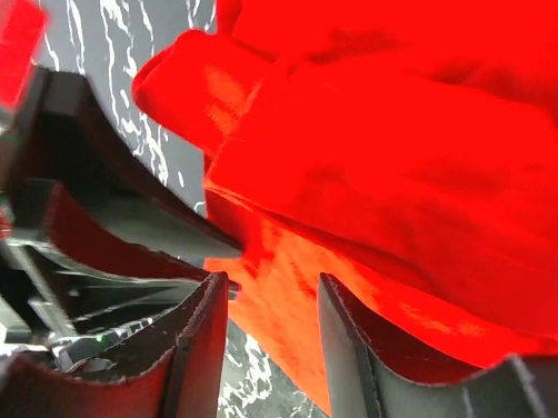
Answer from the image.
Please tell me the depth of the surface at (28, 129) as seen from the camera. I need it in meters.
0.139 m

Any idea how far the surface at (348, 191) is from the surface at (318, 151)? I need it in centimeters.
1.4 cm

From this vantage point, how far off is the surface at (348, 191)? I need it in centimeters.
12.0 cm

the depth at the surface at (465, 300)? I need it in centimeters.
11.3 cm

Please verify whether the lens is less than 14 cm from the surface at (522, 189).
yes

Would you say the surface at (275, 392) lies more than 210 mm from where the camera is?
yes

